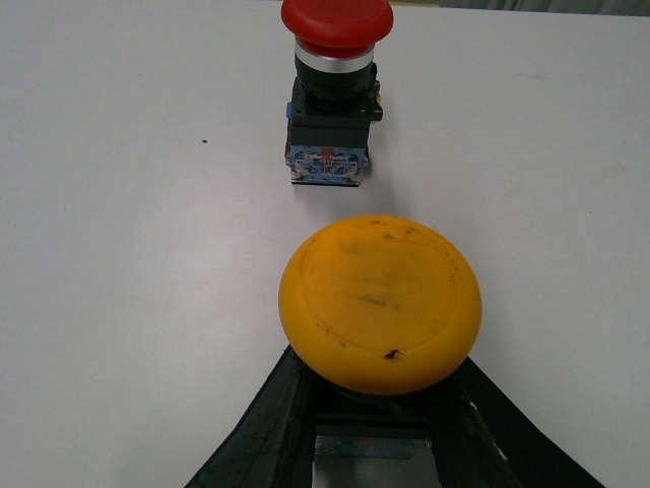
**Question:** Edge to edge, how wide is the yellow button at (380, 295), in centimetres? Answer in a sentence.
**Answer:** The physical width of the yellow button at (380, 295) comes out to 3.7 cm.

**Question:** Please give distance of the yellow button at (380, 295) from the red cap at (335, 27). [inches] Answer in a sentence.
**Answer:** The distance of the yellow button at (380, 295) from the red cap at (335, 27) is about 3.7 in.

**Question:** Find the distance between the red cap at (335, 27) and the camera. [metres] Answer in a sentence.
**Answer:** In this image, the depth of the red cap at (335, 27) is roughly 0.126 m.

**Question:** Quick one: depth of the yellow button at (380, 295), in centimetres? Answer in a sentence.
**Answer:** The distance from the camera to the yellow button at (380, 295) is 7.1 cm.

